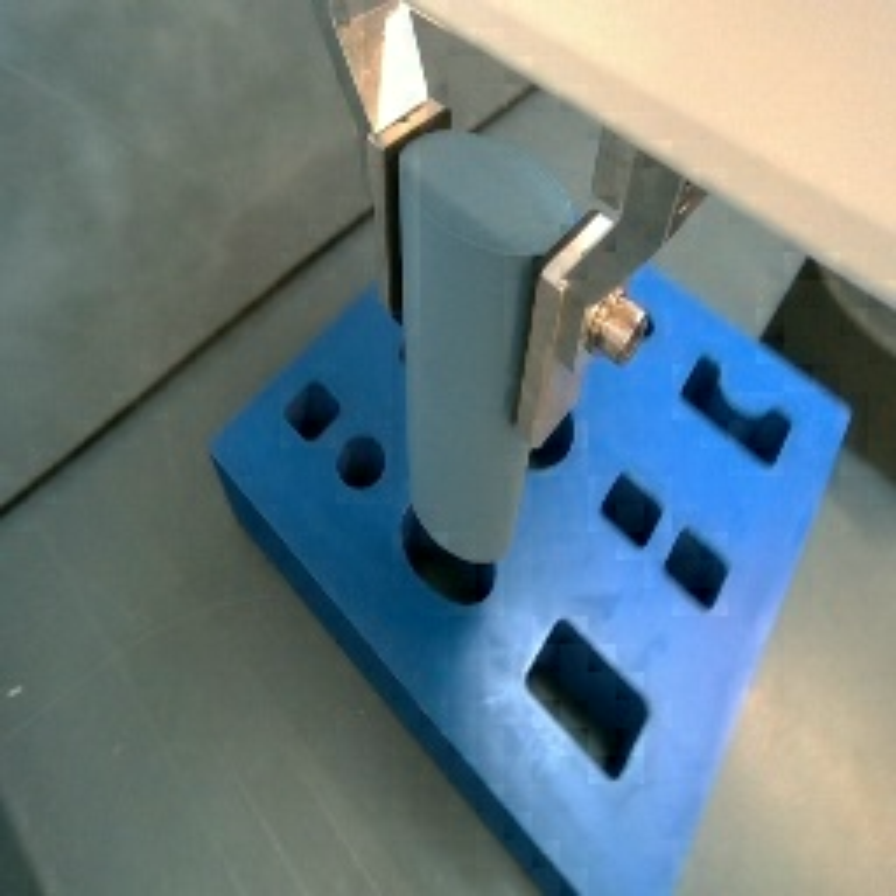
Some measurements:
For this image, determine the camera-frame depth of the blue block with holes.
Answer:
~250 mm
